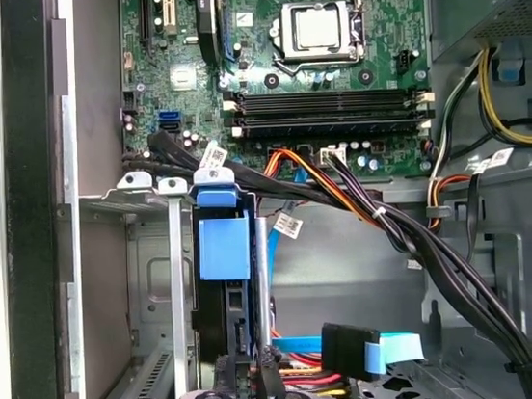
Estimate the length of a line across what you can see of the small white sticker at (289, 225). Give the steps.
Actual size ≈ 1.7 cm
Edge pixels: (276, 219), (299, 230)
Apparent size = √((299 - 276)² + (230 - 219)²) = 25 px
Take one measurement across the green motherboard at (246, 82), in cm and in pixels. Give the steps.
Actual size ≈ 24.3 cm
Edge pixels: (122, 82), (428, 82)
Apparent size = 428 - 122 = 306 px
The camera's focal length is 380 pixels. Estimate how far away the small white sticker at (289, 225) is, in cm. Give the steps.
Depth = focal length × actual size / apparent size = 380 × 1.7 / 25 = 25.8 cm
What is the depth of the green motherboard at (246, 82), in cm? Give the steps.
Depth = focal length × actual size / apparent size = 380 × 24.3 / 306 = 30.2 cm
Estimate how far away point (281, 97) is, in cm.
29.7
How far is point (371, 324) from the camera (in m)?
0.315
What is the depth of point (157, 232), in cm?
31.7
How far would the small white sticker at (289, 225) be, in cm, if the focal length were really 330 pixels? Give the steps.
Depth = focal length × actual size / apparent size = 330 × 1.7 / 25 = 22.4 cm
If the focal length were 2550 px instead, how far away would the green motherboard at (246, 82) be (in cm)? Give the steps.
Depth = focal length × actual size / apparent size = 2550 × 24.3 / 306 = 202.5 cm
